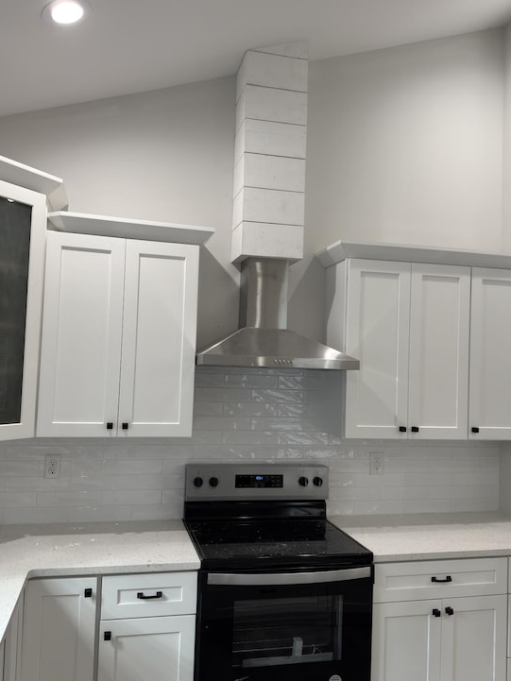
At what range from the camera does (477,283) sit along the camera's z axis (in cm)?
307

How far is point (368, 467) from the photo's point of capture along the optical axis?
10.5 feet

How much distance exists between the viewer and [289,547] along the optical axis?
2.54 meters

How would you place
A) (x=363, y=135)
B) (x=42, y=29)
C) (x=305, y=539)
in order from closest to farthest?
(x=42, y=29), (x=305, y=539), (x=363, y=135)

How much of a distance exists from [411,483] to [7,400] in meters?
2.13

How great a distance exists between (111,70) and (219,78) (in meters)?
0.63

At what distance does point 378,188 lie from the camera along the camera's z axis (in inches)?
130

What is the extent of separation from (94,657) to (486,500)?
227cm

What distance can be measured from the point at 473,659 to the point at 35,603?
75.9 inches

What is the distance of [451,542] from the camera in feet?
9.06

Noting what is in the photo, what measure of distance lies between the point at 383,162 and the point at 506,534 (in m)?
2.05

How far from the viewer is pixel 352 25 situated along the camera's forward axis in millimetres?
2943

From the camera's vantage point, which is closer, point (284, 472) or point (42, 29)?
point (42, 29)

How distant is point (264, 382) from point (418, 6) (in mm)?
2001

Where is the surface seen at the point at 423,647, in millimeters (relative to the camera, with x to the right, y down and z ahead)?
(740, 1351, 2615)

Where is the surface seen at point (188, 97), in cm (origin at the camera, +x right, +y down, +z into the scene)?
(-34, -124, 304)

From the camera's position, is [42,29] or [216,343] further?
[216,343]

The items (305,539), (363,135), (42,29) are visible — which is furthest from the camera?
(363,135)

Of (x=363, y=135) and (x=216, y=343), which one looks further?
(x=363, y=135)

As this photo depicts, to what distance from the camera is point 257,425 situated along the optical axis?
10.00 ft

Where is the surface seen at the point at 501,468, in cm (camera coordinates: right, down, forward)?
(140, 73, 341)

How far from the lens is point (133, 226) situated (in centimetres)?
258

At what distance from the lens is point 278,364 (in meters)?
2.60
